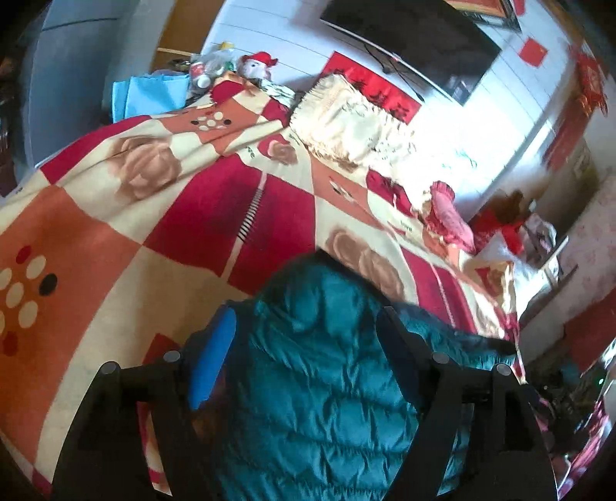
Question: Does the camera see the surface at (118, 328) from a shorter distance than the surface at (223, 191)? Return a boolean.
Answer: true

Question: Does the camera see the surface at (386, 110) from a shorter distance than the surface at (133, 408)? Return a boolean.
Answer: false

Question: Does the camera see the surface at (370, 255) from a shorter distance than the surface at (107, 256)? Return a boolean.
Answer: false

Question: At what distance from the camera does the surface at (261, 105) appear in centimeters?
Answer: The camera is 72.5 centimeters from the surface at (261, 105).

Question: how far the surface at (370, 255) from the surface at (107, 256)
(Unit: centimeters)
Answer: About 47.4 centimeters.

